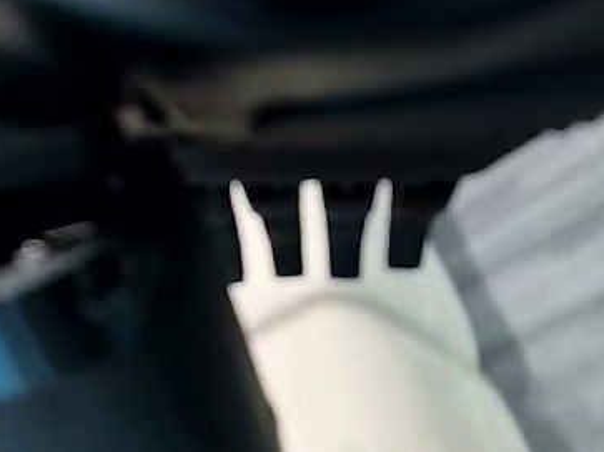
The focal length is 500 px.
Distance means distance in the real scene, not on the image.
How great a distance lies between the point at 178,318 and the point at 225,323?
1.2 centimetres

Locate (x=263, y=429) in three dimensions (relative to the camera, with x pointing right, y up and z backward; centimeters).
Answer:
(-0.7, -3.7, -9.0)

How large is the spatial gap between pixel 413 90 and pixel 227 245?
6.7 cm

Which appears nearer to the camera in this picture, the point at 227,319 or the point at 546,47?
the point at 546,47

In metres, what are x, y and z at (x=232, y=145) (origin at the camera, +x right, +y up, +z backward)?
(-0.009, 0.011, -0.070)

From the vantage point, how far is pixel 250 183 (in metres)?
0.09

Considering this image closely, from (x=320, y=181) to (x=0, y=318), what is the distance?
48 mm

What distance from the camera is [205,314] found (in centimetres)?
7.4

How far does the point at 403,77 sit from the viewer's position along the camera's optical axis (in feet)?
0.18

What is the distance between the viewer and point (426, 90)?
0.189 feet

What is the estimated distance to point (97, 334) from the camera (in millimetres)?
62

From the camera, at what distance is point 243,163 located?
76mm

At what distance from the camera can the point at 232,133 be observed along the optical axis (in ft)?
0.22

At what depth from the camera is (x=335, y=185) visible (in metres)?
0.10

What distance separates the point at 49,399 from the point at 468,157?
65mm

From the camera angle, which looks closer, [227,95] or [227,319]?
[227,95]

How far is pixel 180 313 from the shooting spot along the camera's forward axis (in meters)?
0.07

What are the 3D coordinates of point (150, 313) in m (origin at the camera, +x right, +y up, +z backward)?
(-0.019, -0.011, -0.065)
